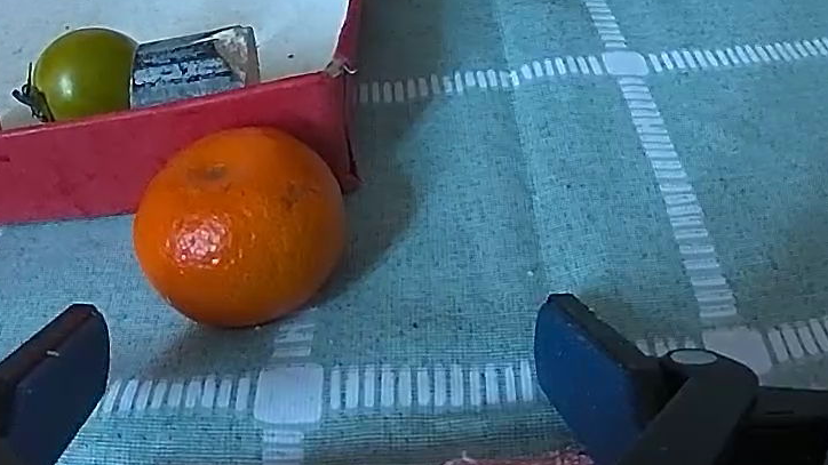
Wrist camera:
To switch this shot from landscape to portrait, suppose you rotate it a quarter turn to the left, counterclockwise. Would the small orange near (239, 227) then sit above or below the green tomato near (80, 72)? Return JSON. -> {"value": "above"}
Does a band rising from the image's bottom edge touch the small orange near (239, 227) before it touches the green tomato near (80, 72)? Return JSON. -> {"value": "yes"}
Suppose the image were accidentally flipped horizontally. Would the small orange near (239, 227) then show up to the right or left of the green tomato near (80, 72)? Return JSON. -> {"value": "left"}
